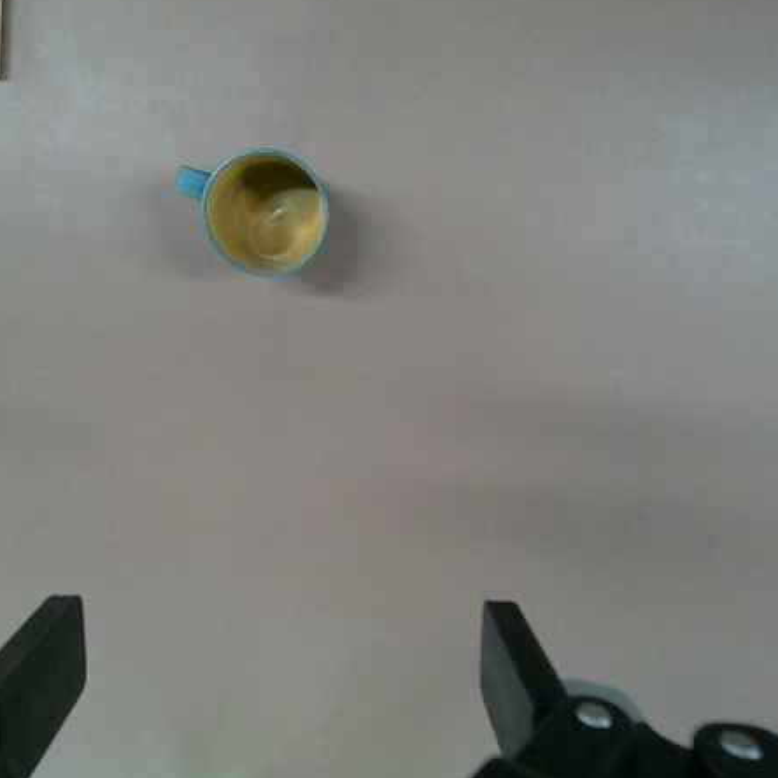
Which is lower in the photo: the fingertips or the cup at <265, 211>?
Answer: the fingertips
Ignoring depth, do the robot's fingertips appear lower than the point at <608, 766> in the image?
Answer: no
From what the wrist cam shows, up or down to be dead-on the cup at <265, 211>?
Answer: up
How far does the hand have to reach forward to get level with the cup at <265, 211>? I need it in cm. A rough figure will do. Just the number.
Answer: 39
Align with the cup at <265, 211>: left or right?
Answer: left
